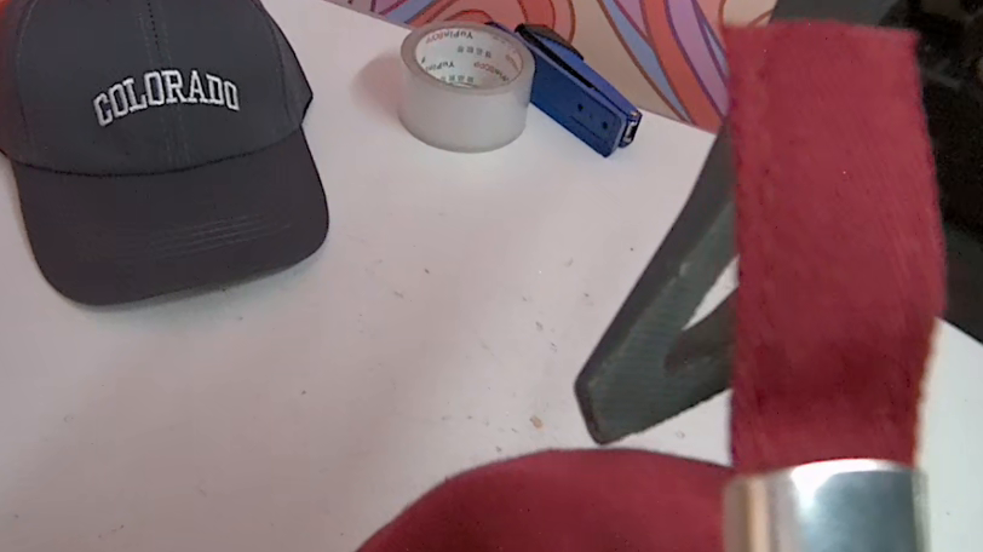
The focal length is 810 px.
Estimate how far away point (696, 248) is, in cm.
13.4
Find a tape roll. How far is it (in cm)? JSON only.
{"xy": [467, 62], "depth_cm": 61.4}
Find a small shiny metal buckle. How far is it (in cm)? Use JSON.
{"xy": [798, 536], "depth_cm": 7.4}
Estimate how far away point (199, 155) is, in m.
0.472
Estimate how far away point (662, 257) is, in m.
0.138
